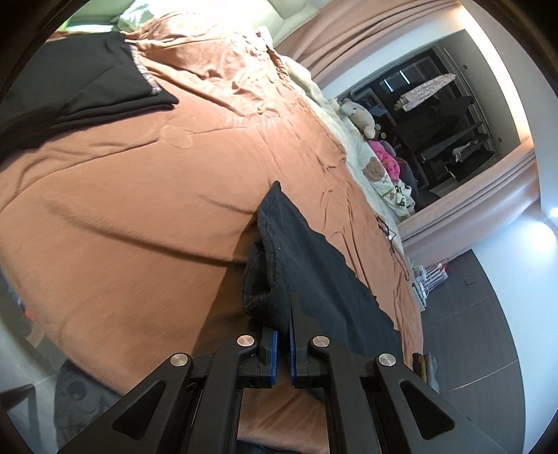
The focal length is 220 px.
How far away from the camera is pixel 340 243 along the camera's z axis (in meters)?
0.542

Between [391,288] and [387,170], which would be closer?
[391,288]

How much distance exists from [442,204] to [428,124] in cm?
72.2

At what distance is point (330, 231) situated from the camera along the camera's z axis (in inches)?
20.53

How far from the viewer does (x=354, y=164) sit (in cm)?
103.7

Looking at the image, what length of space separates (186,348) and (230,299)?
72 mm

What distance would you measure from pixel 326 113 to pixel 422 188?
193.3 cm

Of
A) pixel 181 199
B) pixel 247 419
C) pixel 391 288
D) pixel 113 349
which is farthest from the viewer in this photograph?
pixel 391 288

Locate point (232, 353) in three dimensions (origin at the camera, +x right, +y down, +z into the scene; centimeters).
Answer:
(-1.7, 4.2, 7.1)

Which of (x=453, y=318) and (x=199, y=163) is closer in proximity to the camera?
(x=199, y=163)

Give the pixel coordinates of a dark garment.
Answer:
(314, 265)

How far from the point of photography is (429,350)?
1.268 metres

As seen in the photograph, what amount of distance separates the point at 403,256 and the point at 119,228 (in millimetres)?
1376

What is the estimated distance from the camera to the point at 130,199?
16.7 centimetres

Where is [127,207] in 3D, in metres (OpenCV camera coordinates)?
(-0.141, -0.031, 0.161)

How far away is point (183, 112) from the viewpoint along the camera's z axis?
0.291m

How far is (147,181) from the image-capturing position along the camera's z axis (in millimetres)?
192

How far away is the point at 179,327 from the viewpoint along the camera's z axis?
0.513 ft
